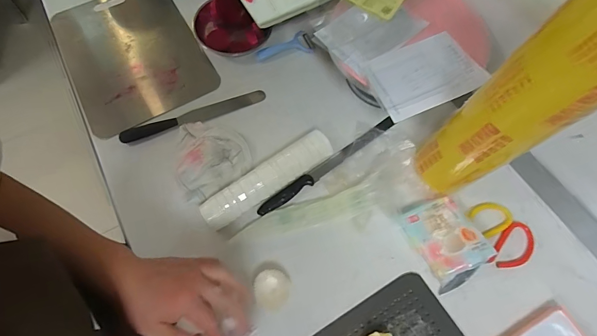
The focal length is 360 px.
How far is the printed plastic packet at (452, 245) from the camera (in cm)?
63.1
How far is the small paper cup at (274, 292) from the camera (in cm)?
61.7
